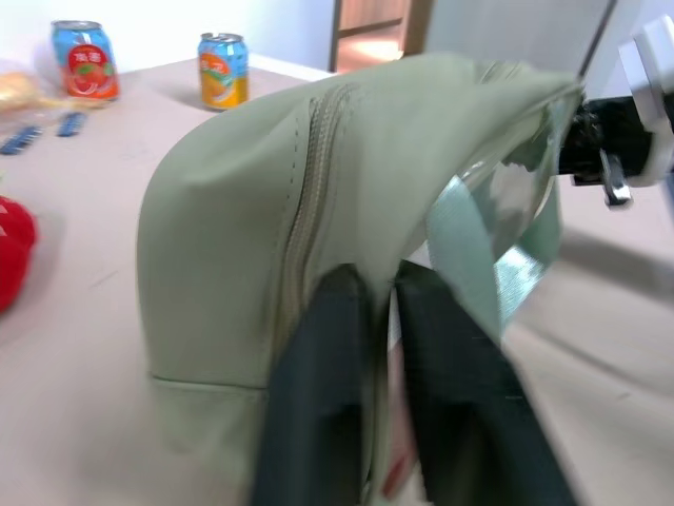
How far off is point (43, 71) from point (463, 318) in centimeters? Roughly 64.8 centimetres in a straight line.
How far off is point (637, 175) from point (598, 278) in centimeters? Roughly 8.5 centimetres in a straight line.
How far off is point (380, 178) from point (405, 218) in centimeters? Roughly 1.2 centimetres in a straight line.
